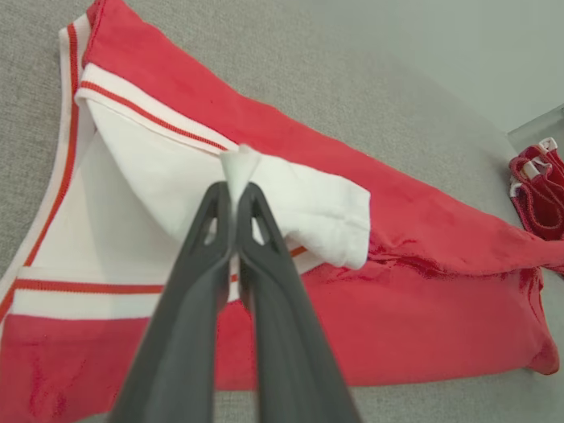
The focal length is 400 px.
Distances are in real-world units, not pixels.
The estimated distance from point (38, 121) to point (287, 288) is 15 cm.
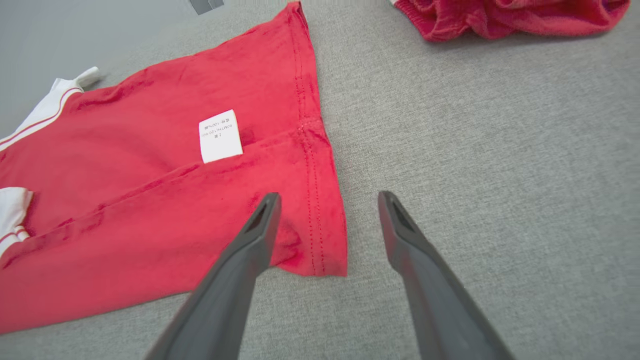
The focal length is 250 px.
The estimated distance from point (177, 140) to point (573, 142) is 27 cm.
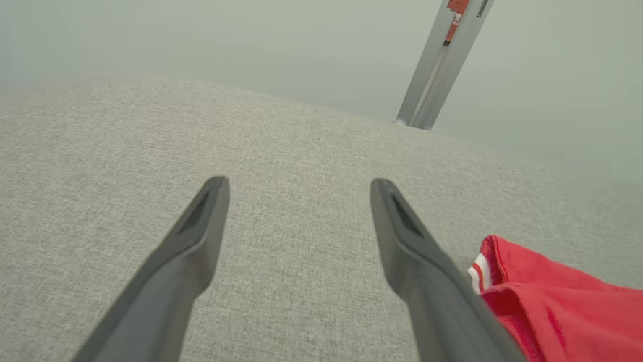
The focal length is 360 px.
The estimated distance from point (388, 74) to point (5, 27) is 81 cm.
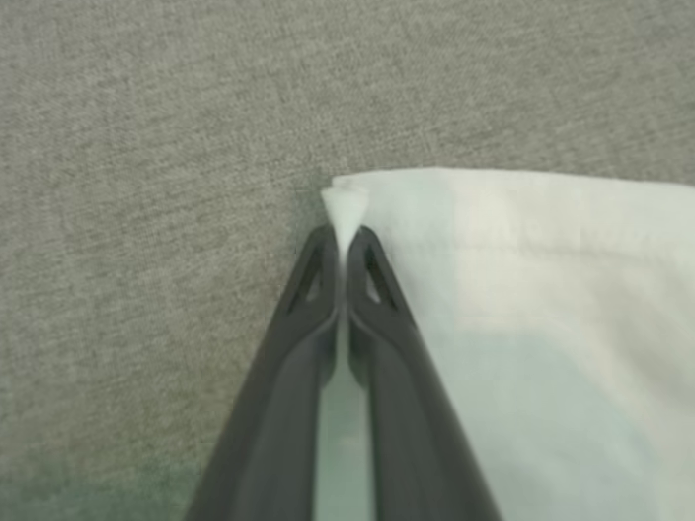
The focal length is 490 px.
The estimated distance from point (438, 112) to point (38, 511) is 12 cm.
